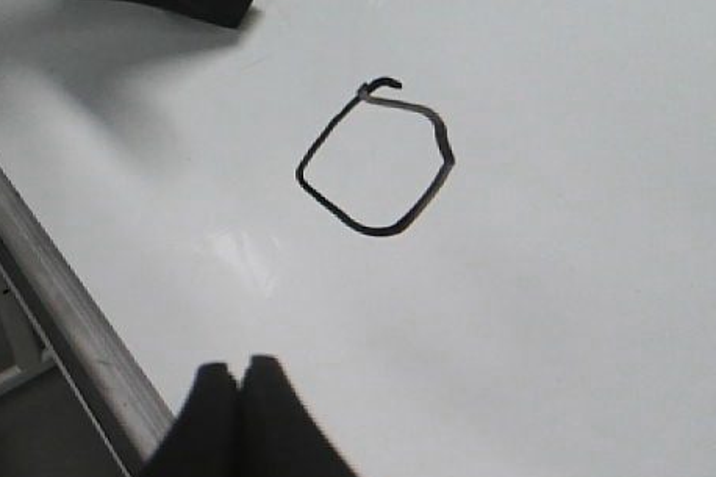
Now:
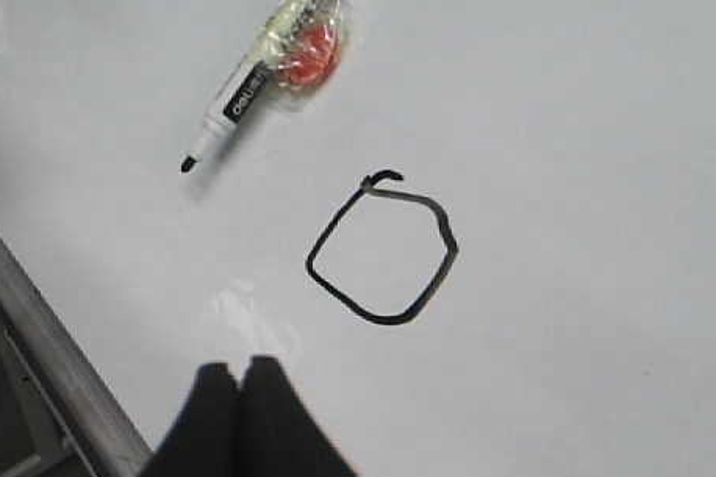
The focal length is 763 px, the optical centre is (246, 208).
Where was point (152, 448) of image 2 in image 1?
[132, 353]
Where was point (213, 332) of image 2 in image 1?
[200, 246]
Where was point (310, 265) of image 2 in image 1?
[300, 174]
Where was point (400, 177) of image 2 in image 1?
[399, 85]
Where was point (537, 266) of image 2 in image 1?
[536, 180]
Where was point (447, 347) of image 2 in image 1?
[438, 260]
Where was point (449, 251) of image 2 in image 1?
[445, 162]
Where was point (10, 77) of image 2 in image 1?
out of view
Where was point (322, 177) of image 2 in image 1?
[318, 84]
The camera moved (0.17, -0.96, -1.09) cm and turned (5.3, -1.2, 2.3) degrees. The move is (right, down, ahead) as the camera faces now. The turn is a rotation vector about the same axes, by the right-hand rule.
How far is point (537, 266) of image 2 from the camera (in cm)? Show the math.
Match in image 1: (536, 180)
Lens distortion: small
Corrected for the turn = (536, 180) rotated by (-5.3, 1.2, -2.3) degrees = (555, 239)
Disparity in y = 239 − 266 = -27 px
Pixels from centre = 239 − 208 = 31 px
Depth = (focal length × move down − pixels from centre × move ahead) ÷ disparity = (763 × (-0.96) − 31 × (-1.09)) ÷ (-27) = (-732.48 − (-33.79)) ÷ (-27) = -698.69 ÷ (-27) = 25.9 cm
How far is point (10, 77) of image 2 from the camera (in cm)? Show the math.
Match in image 1: out of view, so can't triangulate
Estimated depth ≈ 47.5 cm
